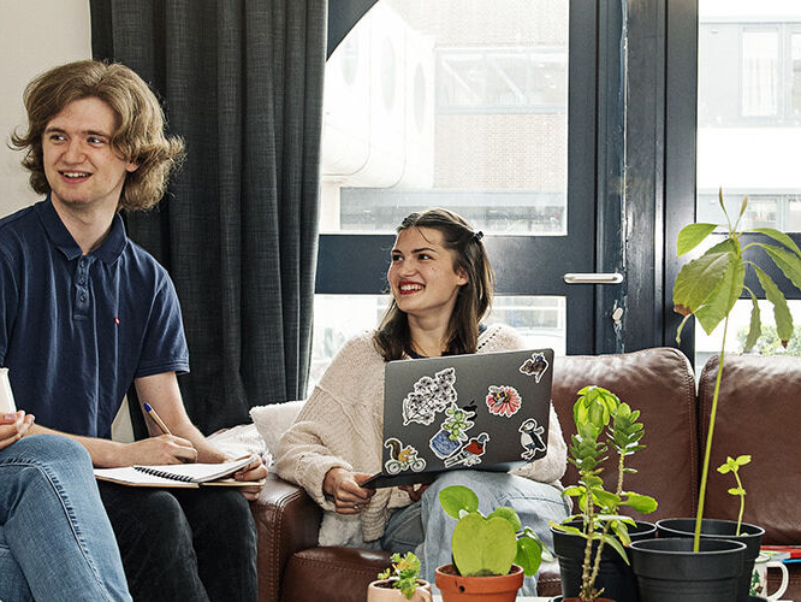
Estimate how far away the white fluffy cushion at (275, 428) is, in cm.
265.0
